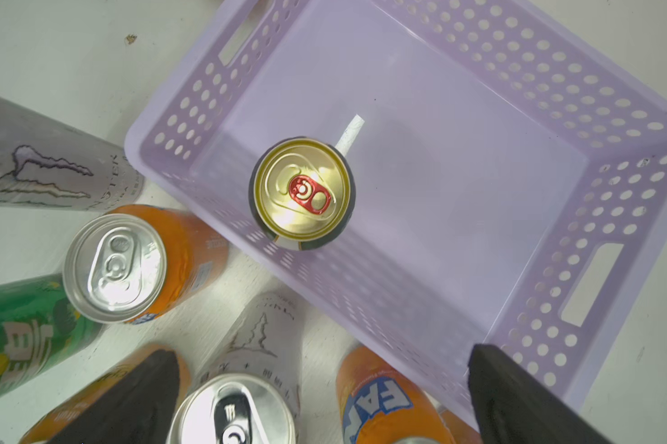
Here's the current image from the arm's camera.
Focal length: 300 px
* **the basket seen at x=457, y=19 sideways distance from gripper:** Right 128 mm
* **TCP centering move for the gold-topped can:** Left 1 mm, up 5 mm
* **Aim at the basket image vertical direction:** Up
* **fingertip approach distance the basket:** 225 mm
